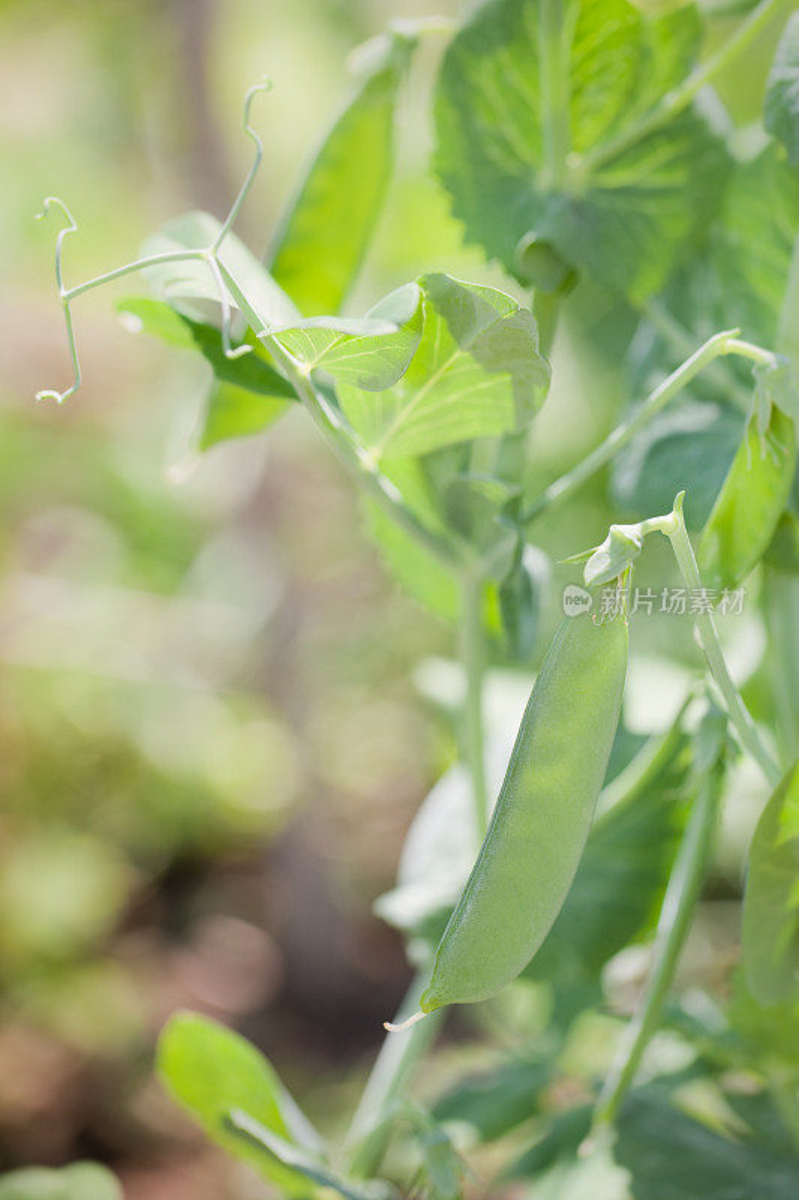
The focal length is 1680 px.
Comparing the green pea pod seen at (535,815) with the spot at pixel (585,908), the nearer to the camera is the green pea pod seen at (535,815).
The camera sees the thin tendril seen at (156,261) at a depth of 30.5 cm.
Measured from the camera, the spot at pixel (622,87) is 35.9 cm away.
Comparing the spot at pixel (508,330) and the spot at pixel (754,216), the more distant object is the spot at pixel (754,216).
